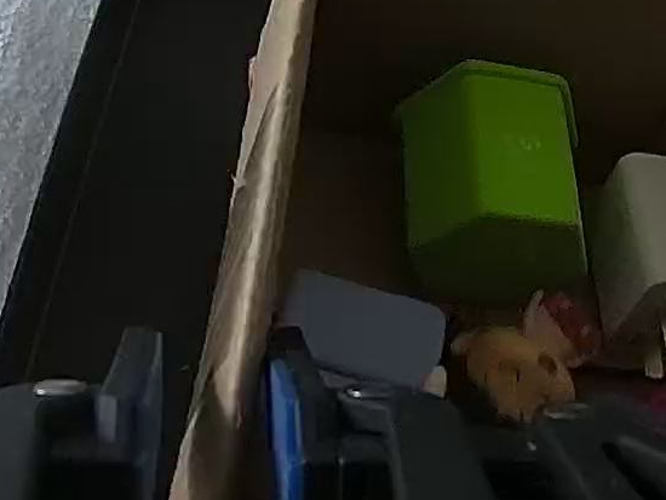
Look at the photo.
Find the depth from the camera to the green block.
0.215 m
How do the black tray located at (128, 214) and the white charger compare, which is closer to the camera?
the white charger
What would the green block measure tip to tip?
0.065 m
